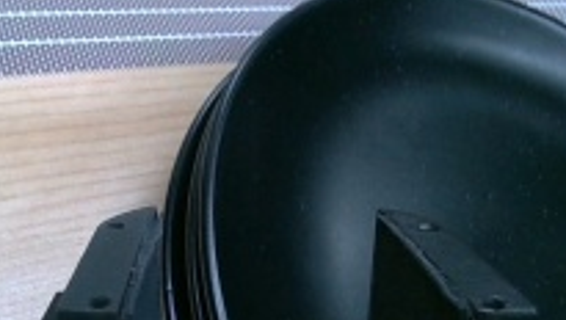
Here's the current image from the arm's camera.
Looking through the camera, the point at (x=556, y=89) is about 231 millimeters away.
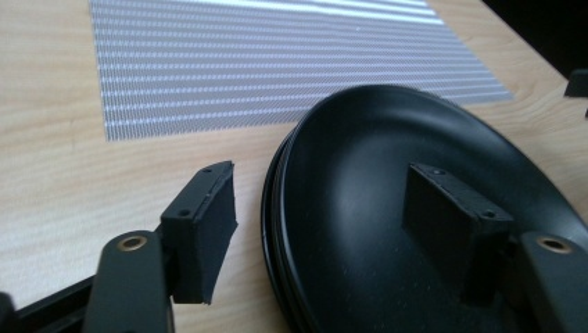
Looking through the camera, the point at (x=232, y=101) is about 227 millimeters away.
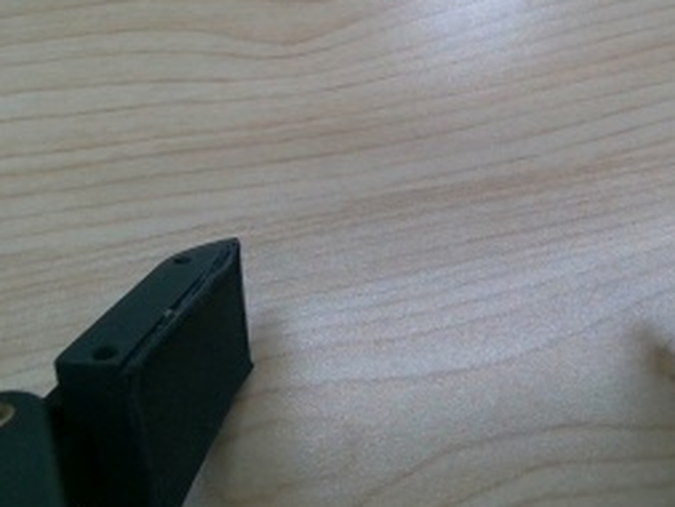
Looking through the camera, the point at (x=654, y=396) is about 94 millimeters away.
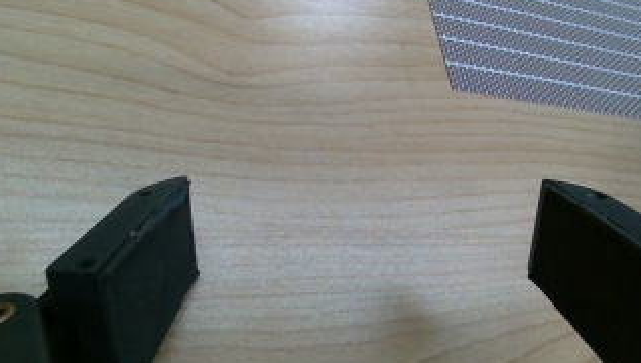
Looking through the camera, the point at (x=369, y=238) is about 120 millimeters away.
